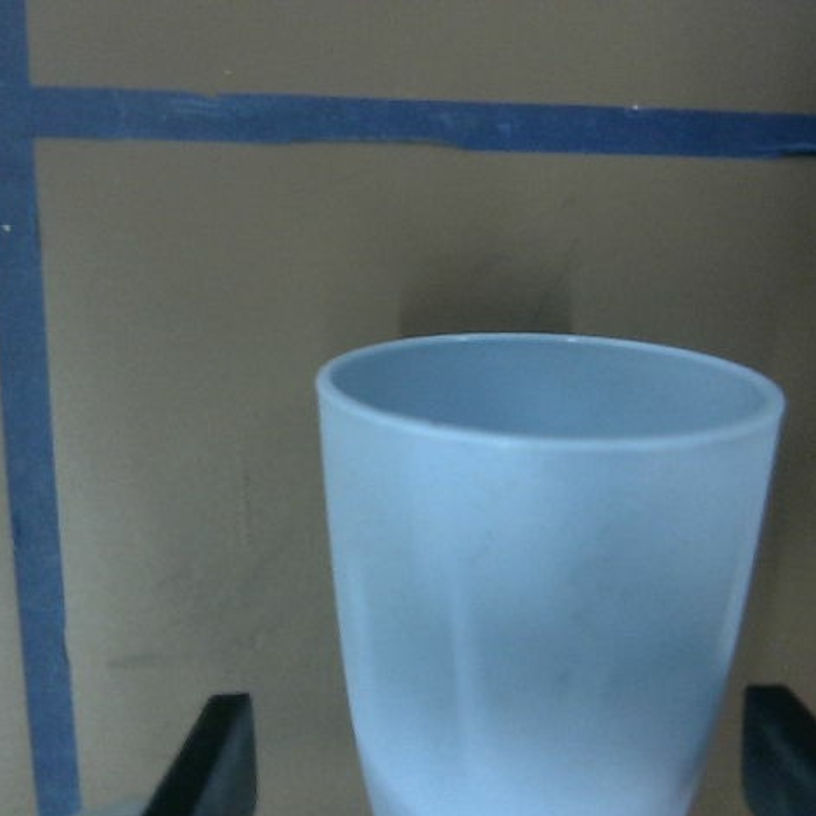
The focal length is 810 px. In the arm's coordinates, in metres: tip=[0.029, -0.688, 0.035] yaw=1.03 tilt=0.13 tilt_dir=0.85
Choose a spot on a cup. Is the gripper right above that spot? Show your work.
Cup: pixel (551, 572)
Where the gripper would land: (493, 708)
Error right in the image ≈ 0.004 m
Error up in the image ≈ 0.038 m
Image right, in the arm's axes = (cos(yaw), sin(yaw)) = (cos(1.03), sin(1.03)) = (0.515, 0.857)
Image up, in the arm's axes = (-sin(yaw), cos(yaw)) = (-0.857, 0.515)
Move = error right * image right + error up * image up = 0.004 * (0.515, 0.857) + 0.038 * (-0.857, 0.515) = (-0.031, 0.023) m
New position = tip + move = (0.029, -0.688) + (-0.031, 0.023) = (-0.002, -0.665) m
Distance to move = sqrt((-0.031)^2 + 0.023^2) = 0.039 m
Lined up (within 0.02 m)? 0.039 >= 0.02, so no
